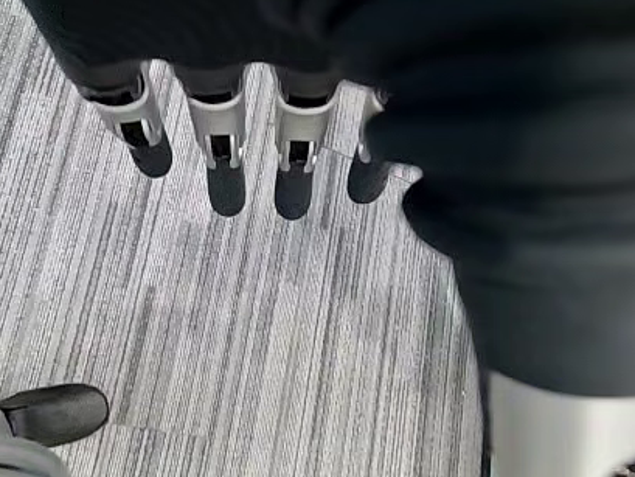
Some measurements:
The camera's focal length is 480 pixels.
- the depth at point x=466, y=235? Round it.
- Point x=466, y=235 has a depth from the camera of 7 centimetres.
- point x=374, y=353 further than 130 centimetres from cam
Return a boolean.
- false
- Find the depth of point x=416, y=207. Round it.
- Point x=416, y=207 is at a depth of 8 centimetres.
- Give the depth of point x=486, y=167 relative to the camera. Round it.
- The estimated depth of point x=486, y=167 from the camera is 6 centimetres.
- point x=208, y=117 further than 7 centimetres from cam
Return a boolean.
- true
- how far away is point x=475, y=202 from the camera in this shot
Round it.
- The depth of point x=475, y=202 is 7 centimetres.
